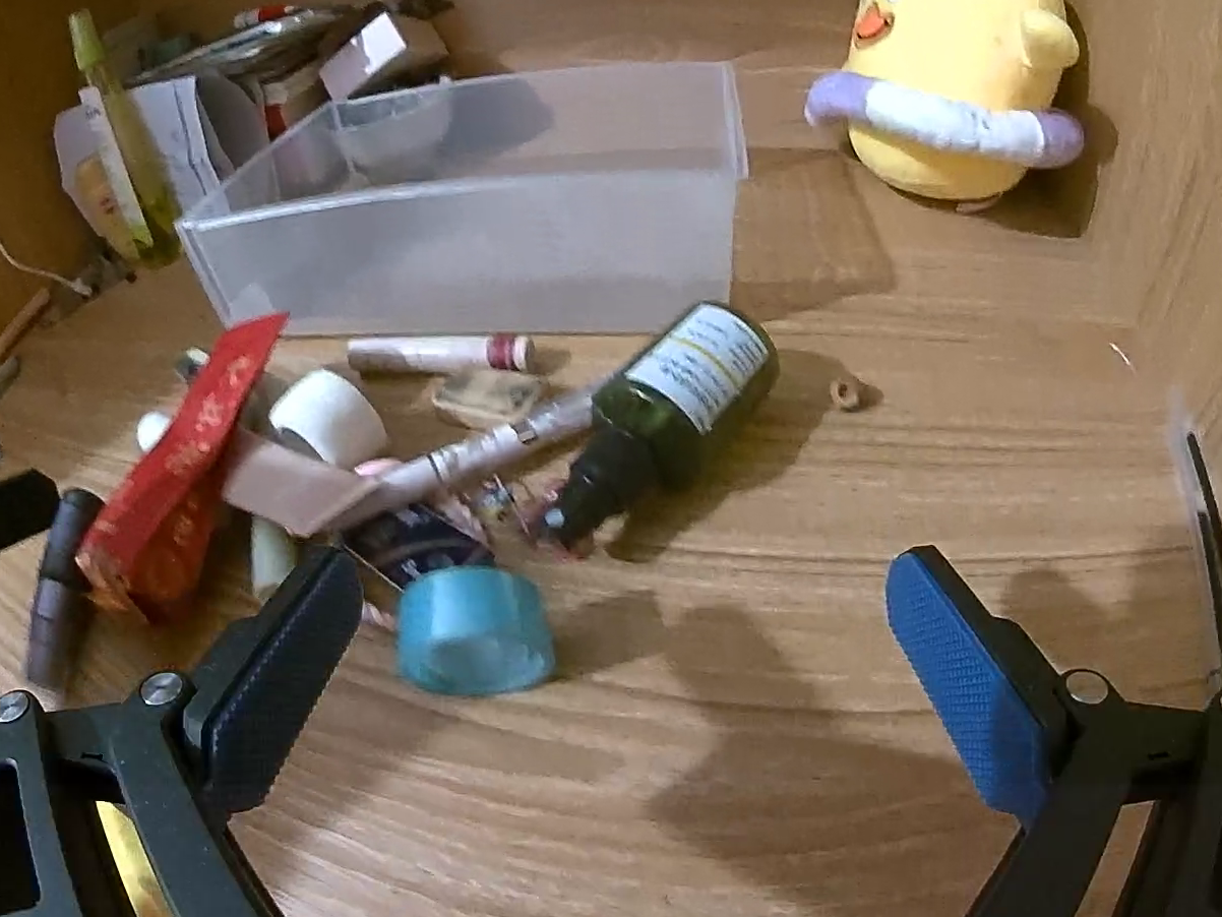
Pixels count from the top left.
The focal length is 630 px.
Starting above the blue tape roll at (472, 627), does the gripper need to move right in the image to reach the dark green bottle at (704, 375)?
Yes.

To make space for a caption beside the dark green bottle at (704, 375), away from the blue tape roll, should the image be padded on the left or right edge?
Right.

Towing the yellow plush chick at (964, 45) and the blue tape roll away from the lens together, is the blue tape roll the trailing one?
Yes.

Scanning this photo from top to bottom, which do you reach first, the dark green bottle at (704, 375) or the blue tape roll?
The dark green bottle.

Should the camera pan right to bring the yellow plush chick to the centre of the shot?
Yes.

